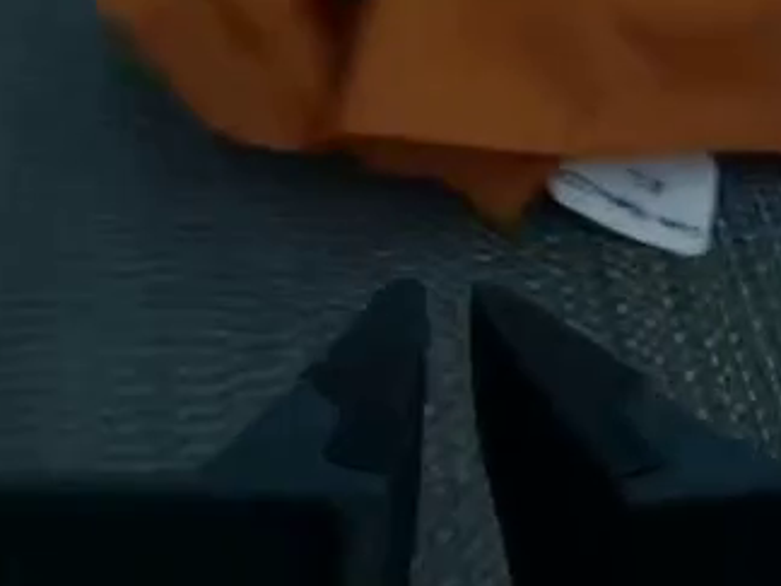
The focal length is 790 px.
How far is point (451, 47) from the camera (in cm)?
20.3
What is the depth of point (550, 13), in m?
0.200
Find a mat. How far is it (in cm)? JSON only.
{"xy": [32, 230], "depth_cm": 23.0}
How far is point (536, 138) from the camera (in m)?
0.210
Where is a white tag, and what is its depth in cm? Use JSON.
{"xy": [637, 196], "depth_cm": 22.7}
